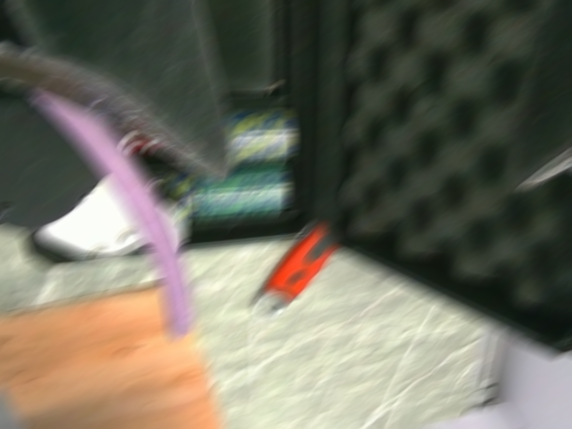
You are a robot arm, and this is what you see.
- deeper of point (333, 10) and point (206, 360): point (206, 360)
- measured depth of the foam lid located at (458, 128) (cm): 31.0
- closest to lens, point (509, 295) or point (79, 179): point (79, 179)
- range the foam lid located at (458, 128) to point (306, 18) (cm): 13.5
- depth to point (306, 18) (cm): 35.6
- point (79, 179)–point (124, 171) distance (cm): 3.9
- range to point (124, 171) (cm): 14.0
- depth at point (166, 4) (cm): 10.4
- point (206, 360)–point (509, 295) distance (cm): 32.3
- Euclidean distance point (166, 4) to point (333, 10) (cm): 25.7
